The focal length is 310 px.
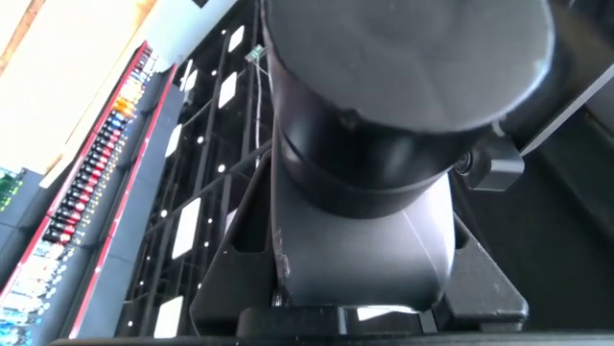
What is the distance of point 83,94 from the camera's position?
0.935m

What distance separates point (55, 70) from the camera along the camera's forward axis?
96.7 centimetres

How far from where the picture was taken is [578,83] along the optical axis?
6.47 inches

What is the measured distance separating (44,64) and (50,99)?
0.123 metres

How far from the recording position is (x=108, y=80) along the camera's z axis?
967 millimetres

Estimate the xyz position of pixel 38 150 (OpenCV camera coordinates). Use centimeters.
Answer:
(-68.6, -5.4, 79.9)

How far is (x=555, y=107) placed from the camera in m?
0.174

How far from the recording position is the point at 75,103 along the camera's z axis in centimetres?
91.8

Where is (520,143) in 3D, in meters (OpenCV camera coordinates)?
(0.134, -0.017, 0.193)

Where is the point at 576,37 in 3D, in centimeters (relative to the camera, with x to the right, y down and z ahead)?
(14.2, -7.0, 16.2)

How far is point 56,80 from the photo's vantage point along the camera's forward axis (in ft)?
3.147

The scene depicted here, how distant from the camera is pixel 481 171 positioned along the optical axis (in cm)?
18.7

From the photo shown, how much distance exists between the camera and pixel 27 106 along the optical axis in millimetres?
871

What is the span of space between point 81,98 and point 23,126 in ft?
0.705
